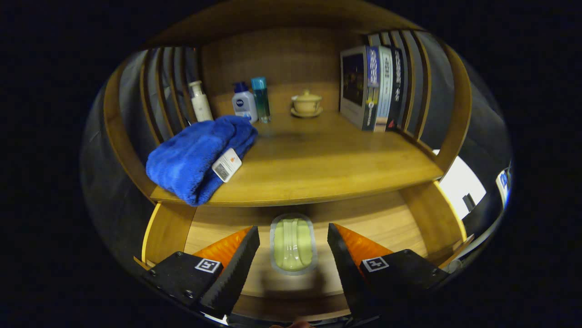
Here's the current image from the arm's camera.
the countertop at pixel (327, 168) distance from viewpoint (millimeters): 215
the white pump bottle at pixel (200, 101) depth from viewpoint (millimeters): 299
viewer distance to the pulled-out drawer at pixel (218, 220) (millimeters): 270
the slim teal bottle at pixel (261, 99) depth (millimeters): 341
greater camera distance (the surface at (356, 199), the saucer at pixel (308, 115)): saucer at pixel (308, 115)
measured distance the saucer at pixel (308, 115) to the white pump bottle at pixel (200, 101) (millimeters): 302
